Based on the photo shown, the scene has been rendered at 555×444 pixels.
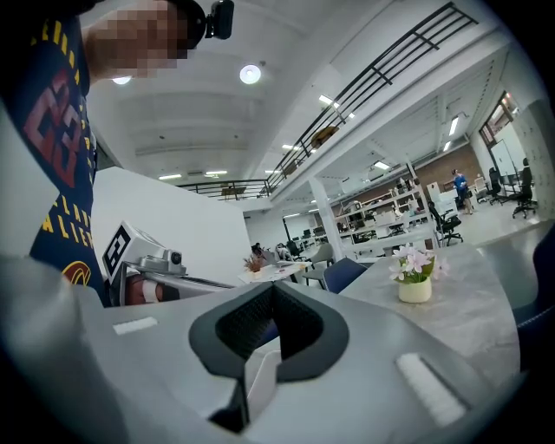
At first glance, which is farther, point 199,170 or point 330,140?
point 199,170

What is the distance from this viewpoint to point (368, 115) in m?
1.702

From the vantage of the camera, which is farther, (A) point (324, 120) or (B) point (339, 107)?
(A) point (324, 120)

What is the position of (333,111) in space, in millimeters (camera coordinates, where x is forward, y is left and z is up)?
(2520, -1400, 2599)

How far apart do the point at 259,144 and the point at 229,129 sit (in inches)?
56.16

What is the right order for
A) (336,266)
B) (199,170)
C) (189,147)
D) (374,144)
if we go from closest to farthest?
1. (336,266)
2. (374,144)
3. (189,147)
4. (199,170)

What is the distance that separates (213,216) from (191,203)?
583 mm

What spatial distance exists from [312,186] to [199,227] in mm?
2911

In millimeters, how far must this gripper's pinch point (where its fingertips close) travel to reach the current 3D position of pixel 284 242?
5829

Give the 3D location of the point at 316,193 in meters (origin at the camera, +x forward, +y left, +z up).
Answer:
(3.322, -1.054, 0.645)

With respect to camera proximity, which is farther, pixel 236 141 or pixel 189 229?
pixel 236 141

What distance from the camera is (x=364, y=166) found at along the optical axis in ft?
12.371

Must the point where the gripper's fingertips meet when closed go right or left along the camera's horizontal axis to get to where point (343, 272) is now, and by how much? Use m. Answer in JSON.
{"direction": "right", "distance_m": 0.459}

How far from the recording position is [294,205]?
5643 millimetres

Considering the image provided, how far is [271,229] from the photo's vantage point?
5732 millimetres

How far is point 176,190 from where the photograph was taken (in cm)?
252.0

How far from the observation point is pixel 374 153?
3041 mm

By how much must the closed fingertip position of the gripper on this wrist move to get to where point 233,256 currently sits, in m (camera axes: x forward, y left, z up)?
(2.589, 0.894, -0.759)

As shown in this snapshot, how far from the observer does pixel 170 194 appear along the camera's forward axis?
2.412 meters

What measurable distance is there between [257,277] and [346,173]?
14.283 feet

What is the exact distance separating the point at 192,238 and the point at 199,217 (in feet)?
1.584

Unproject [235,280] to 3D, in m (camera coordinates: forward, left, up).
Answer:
(2.493, 0.826, -1.275)

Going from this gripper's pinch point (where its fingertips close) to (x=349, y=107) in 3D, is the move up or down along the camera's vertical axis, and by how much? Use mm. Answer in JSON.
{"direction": "up", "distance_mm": 2501}

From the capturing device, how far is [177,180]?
232.21 inches

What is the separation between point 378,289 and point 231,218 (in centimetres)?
300.0

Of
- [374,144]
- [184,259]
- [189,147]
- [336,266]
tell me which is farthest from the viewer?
[189,147]

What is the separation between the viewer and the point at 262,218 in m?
5.666
